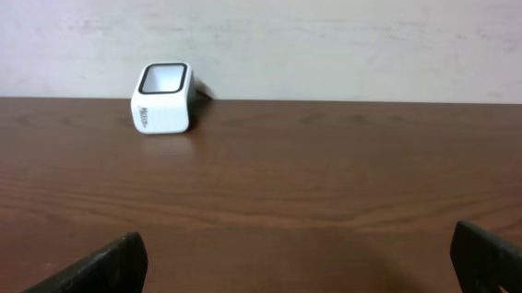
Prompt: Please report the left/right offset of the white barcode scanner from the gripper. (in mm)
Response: left 203 millimetres

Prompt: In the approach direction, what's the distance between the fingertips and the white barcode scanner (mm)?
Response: about 386 millimetres

